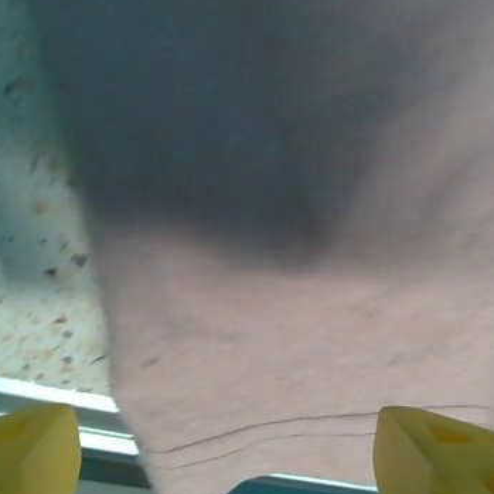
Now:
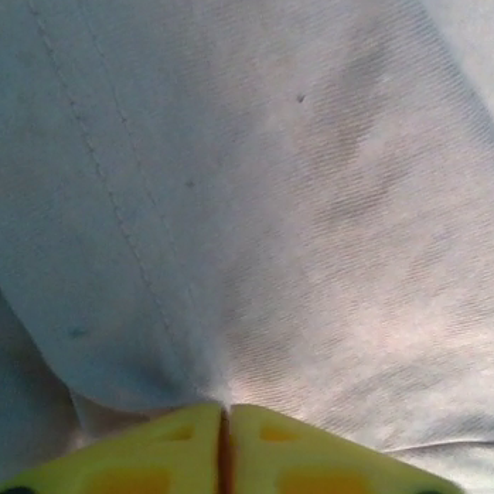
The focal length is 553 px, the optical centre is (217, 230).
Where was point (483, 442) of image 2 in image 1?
out of view
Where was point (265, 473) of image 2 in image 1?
on the gripper
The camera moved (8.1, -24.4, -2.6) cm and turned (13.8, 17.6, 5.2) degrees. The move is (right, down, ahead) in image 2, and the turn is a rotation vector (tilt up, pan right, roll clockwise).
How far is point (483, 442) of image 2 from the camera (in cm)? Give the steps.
In image 1: out of view, so can't triangulate
Estimated depth ≈ 13.5 cm
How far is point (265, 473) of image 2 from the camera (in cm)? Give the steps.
In image 1: it moves with the camera, so can't triangulate
Estimated depth ≈ 6.8 cm
